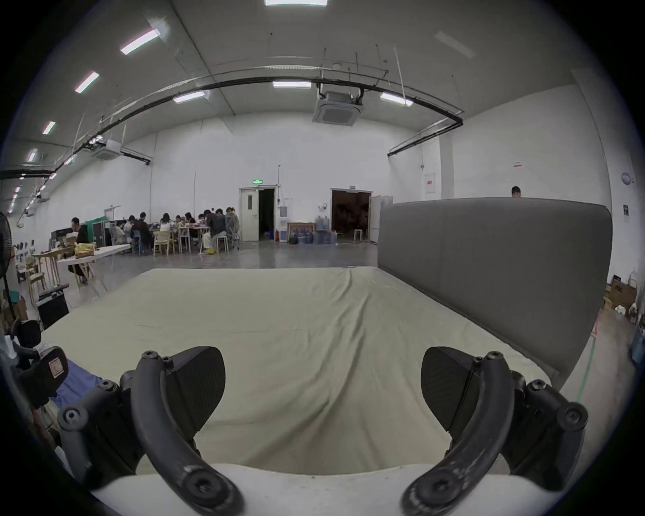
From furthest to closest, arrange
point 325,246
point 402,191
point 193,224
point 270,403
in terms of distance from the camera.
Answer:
point 402,191, point 325,246, point 193,224, point 270,403

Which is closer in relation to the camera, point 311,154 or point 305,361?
point 305,361

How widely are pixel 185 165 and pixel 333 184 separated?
6.233m

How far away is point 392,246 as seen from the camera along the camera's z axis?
4.214 feet

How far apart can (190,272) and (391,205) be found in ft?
5.278

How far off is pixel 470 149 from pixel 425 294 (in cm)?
786.2

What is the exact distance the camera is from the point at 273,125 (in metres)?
6.170

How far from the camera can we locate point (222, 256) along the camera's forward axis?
4384mm

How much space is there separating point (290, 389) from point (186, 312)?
59.9cm

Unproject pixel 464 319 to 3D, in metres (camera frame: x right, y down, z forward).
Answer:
(0.597, 0.258, 0.628)

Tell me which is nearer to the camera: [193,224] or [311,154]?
[193,224]

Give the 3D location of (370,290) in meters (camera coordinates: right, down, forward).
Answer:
(0.265, 0.177, 1.022)

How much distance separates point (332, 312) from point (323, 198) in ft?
22.259

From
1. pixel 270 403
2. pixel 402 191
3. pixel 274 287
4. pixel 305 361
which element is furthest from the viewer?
pixel 402 191

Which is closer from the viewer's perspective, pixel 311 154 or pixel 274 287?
pixel 274 287

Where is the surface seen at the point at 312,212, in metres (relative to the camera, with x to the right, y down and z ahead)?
(-0.368, -1.744, 7.112)

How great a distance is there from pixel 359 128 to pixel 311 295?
8113 mm

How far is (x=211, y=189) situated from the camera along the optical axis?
20.775 feet

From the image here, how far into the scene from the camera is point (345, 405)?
32.8cm

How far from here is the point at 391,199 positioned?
6401mm

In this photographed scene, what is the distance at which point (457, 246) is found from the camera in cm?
69.4

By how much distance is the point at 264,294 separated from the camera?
94.1 cm

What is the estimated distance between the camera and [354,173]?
7038mm
